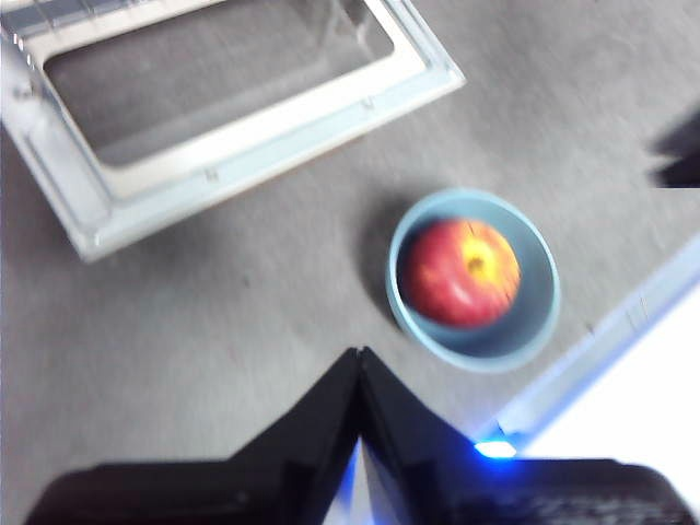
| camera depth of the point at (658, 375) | 41.2 cm |
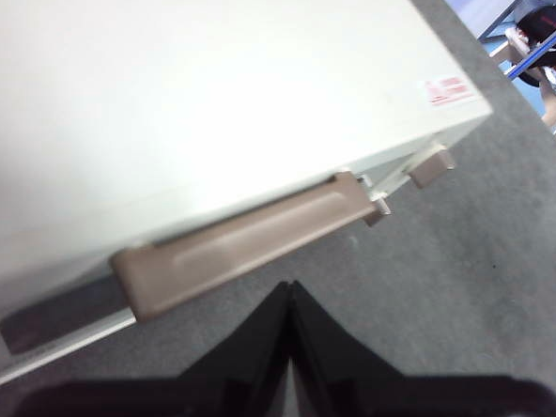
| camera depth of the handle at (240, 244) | 17.2 cm |
